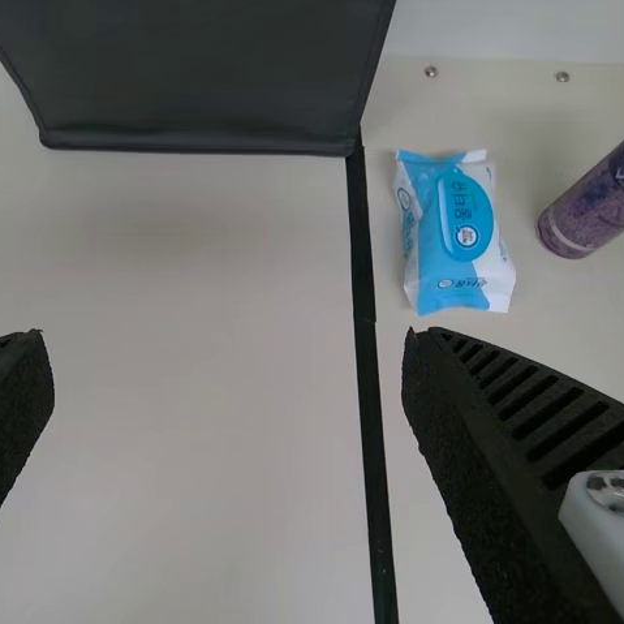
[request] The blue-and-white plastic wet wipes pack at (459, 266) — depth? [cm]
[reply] 40.7
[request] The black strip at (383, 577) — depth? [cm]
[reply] 37.8
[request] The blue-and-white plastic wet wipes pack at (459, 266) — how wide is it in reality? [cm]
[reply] 7.6
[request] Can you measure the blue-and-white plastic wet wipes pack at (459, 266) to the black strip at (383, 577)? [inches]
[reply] 9.6
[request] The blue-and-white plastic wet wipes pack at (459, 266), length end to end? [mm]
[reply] 128
